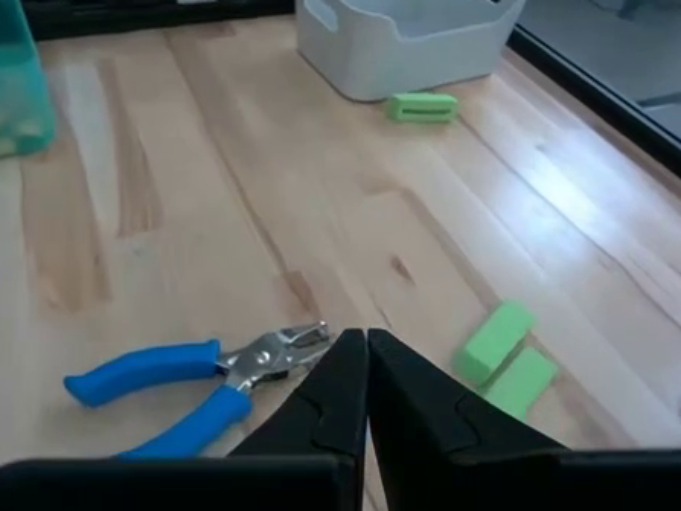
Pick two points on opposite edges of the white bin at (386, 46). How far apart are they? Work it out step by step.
Physical size ≈ 19.4 cm
Opposite edges: (299, 50), (501, 50)
Apparent size = 501 - 299 = 202 px
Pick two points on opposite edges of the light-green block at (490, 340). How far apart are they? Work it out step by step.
Physical size ≈ 2.0 cm
Opposite edges: (479, 330), (508, 355)
Apparent size = sqrt((508 - 479)^2 + (355 - 330)^2) = 38 px
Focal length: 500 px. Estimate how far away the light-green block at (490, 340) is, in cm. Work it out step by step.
Depth = focal length * physical size / apparent size = 500 * 2.0 / 38 = 26.3 cm
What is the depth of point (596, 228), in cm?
36.4
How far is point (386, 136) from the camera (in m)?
0.42
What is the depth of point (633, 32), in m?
2.66
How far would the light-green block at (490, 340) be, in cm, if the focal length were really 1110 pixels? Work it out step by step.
Depth = focal length * physical size / apparent size = 1110 * 2.0 / 38 = 58.4 cm
